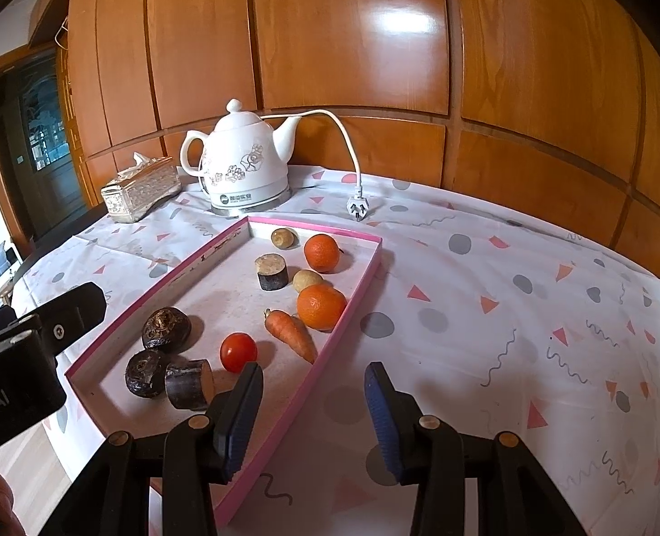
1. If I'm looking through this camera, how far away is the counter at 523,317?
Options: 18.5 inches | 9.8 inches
9.8 inches
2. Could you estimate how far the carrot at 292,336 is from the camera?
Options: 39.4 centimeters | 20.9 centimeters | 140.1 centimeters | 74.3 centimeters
20.9 centimeters
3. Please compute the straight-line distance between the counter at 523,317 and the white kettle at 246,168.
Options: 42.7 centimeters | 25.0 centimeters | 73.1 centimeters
42.7 centimeters
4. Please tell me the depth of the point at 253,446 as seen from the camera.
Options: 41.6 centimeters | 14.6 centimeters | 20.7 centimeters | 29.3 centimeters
14.6 centimeters
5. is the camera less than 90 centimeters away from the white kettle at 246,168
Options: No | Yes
Yes
